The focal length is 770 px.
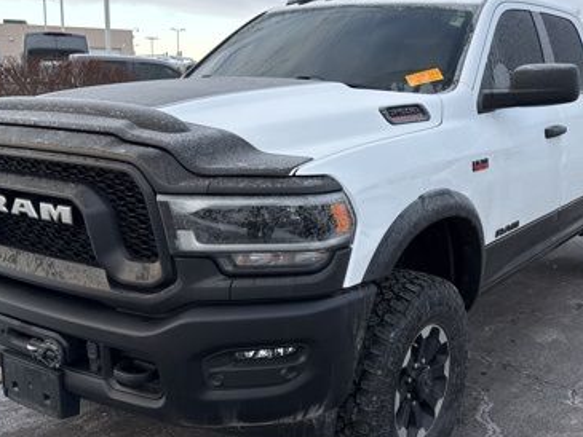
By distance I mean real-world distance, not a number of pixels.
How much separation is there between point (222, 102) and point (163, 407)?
1120 mm

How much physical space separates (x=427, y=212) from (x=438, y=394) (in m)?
0.77

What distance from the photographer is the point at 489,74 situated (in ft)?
11.9

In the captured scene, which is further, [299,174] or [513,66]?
[513,66]

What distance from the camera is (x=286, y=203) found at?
7.68 ft

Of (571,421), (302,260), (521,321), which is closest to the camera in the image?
(302,260)

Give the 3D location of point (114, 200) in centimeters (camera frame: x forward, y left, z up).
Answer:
(245, 55, 6)

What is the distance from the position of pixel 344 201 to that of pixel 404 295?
20.8 inches

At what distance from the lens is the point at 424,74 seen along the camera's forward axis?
346cm

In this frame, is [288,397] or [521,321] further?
[521,321]

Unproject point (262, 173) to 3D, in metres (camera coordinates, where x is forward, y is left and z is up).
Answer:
(2.35, 0.09, 0.14)

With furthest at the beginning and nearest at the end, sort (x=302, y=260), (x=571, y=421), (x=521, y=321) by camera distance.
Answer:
(x=521, y=321), (x=571, y=421), (x=302, y=260)

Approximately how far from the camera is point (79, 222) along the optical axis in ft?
8.24

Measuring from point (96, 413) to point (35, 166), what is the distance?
61.9 inches

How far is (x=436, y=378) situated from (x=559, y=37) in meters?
2.68

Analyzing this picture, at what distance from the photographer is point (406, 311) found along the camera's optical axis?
2743mm

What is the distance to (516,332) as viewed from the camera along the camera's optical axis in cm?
484

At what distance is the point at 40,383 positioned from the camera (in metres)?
2.65

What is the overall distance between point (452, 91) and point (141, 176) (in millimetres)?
1596

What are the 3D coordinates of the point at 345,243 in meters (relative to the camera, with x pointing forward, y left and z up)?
(2.43, -0.17, -0.08)

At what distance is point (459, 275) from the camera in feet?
11.3

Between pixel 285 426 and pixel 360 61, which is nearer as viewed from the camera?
pixel 285 426

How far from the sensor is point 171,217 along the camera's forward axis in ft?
7.58
